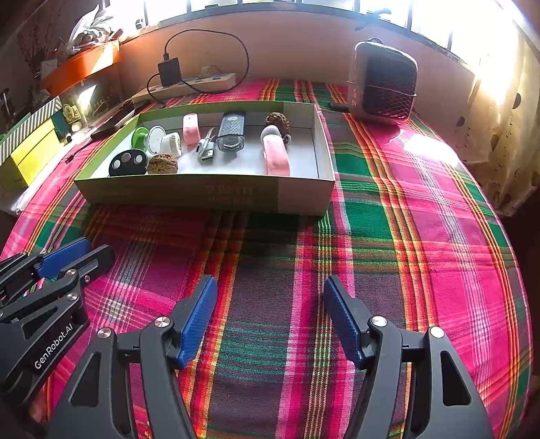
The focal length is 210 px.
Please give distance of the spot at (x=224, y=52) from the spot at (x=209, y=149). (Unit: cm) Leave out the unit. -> 41.0
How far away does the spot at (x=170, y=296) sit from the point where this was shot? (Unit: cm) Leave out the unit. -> 11.7
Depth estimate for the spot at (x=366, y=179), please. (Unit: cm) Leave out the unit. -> 18.9
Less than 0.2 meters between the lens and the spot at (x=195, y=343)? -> yes
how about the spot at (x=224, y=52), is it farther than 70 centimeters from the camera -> no
